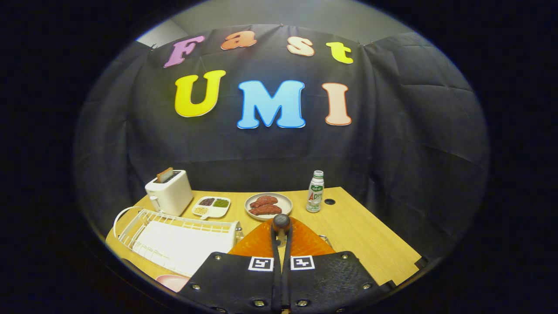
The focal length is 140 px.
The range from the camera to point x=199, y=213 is 459 millimetres.
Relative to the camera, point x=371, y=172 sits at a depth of 823 millimetres.
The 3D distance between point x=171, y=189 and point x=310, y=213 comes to 558 millimetres.
